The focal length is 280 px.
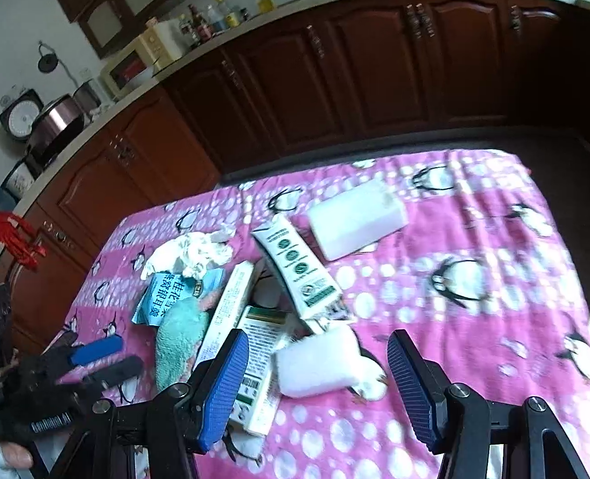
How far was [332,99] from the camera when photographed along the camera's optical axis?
44.52 inches

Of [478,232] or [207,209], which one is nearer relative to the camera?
[478,232]

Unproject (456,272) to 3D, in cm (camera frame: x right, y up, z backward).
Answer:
(13.7, -2.6, -21.0)

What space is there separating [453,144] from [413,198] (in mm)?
1110

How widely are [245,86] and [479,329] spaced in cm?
129.2

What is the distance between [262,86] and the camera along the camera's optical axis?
113.2 cm

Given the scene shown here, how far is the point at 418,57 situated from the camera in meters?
0.881

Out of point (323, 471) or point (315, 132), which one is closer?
point (323, 471)

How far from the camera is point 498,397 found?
0.428 ft

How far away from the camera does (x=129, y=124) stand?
3.268ft

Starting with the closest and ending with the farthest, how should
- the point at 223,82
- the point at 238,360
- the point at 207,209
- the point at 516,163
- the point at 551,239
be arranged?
the point at 238,360
the point at 551,239
the point at 516,163
the point at 207,209
the point at 223,82

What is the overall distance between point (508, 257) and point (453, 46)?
1.091 m

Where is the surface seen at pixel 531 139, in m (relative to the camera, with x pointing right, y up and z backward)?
(1.143, 0.537, -0.948)

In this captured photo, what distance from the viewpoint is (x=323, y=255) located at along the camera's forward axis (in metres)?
0.269

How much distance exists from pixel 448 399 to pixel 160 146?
1.391 m

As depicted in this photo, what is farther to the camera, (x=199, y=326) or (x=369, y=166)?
(x=369, y=166)

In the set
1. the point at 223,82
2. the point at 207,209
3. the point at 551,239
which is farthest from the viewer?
the point at 223,82

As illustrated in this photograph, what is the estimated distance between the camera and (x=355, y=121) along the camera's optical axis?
119.4cm

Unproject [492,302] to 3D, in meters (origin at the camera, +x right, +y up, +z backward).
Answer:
(0.155, -0.047, -0.178)

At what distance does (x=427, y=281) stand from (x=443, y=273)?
1.6 centimetres

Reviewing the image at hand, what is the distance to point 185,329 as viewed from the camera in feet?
0.729

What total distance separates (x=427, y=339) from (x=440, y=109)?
3.952 ft

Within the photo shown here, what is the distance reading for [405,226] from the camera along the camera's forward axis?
26.6 centimetres
